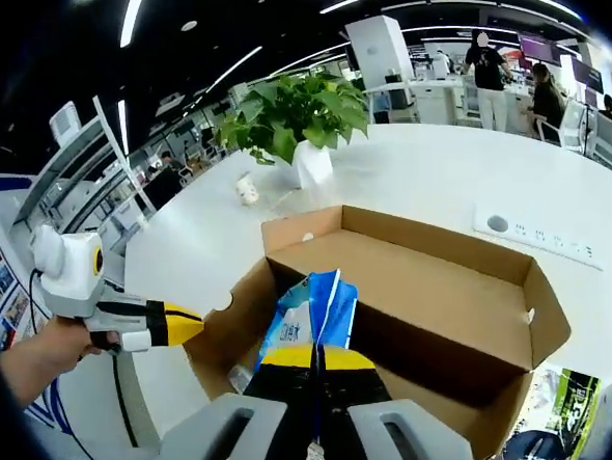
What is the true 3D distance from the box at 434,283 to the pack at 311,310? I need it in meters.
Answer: Around 0.144 m, point to point.
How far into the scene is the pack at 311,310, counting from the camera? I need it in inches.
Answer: It's roughly 4.7 in from the lens.
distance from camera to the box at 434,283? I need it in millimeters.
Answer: It's about 189 mm away.
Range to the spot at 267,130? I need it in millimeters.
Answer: That's 463 mm.
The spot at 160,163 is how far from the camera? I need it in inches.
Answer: I'd estimate 179.0 in.
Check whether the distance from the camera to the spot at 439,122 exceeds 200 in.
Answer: No.
